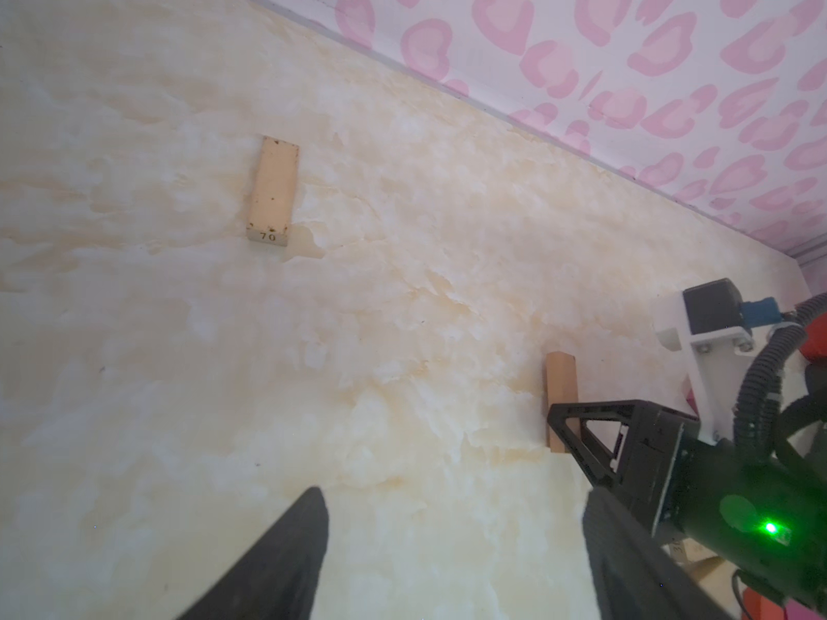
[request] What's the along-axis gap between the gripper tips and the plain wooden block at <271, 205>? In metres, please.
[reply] 0.181 m forward.
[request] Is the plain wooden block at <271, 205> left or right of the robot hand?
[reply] That's left.
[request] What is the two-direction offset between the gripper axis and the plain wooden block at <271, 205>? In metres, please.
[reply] Go 0.127 m left and 0.039 m up.
